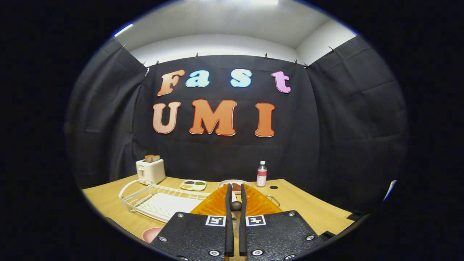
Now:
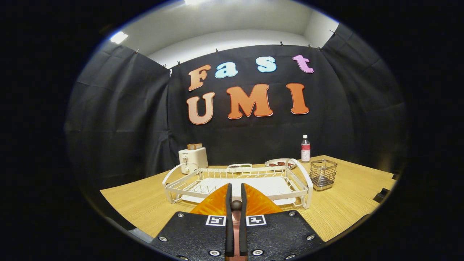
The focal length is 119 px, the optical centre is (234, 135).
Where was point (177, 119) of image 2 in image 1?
[142, 123]
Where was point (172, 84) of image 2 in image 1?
[144, 85]
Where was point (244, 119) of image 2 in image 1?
[205, 135]
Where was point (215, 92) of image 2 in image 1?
[181, 102]
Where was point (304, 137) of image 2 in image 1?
[262, 163]
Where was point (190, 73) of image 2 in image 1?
[163, 76]
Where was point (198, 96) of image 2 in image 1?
[164, 103]
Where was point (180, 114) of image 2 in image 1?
[146, 119]
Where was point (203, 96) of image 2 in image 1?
[169, 104]
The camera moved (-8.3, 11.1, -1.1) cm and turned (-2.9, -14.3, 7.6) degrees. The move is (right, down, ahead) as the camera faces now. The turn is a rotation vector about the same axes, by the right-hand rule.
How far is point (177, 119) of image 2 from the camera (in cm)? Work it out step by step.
Match in image 1: (142, 123)
Lens distortion: too large to triangulate
Depth by eye ≈ 101.8 cm
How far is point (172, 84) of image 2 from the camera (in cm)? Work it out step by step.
Match in image 1: (144, 85)
Lens distortion: too large to triangulate
Depth by eye ≈ 105.5 cm
